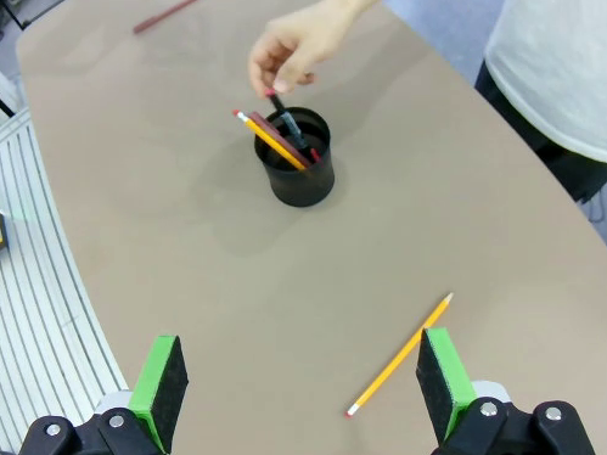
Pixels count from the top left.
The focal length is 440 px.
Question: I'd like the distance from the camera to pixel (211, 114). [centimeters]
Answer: 61 centimeters from the camera.

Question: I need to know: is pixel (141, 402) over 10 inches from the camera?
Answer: No.

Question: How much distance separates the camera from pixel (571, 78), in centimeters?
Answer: 54 centimeters.

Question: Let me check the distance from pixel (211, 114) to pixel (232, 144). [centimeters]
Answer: Best guess: 6 centimeters.

